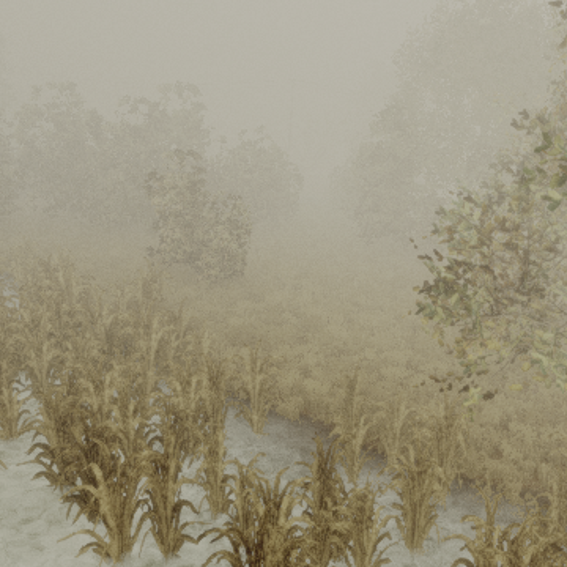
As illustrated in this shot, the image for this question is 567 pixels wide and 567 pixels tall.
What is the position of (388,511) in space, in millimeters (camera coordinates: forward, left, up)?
(7802, -1623, -3342)

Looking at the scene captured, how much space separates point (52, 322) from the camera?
11454mm

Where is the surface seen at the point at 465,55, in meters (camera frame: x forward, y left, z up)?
(18.23, -7.21, 9.04)

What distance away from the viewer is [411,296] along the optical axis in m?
17.0

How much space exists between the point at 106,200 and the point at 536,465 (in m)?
21.6

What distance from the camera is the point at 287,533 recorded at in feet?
21.0

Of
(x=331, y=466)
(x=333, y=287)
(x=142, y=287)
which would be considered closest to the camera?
(x=331, y=466)

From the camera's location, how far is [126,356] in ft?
35.8

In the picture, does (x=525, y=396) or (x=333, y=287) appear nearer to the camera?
(x=525, y=396)

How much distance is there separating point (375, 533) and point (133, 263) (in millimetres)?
15135

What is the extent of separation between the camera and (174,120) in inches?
1051

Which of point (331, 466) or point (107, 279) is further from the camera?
point (107, 279)

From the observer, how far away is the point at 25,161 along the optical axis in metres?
26.8

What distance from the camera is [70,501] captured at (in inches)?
306

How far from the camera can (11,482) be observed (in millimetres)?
8990

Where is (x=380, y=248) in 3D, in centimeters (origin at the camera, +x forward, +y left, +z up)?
(2474, -494, 185)

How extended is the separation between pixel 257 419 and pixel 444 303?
4030 mm

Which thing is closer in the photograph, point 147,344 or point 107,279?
point 147,344

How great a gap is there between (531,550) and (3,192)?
2777 cm

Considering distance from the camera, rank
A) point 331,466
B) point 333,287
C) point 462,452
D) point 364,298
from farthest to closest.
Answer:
point 333,287
point 364,298
point 462,452
point 331,466
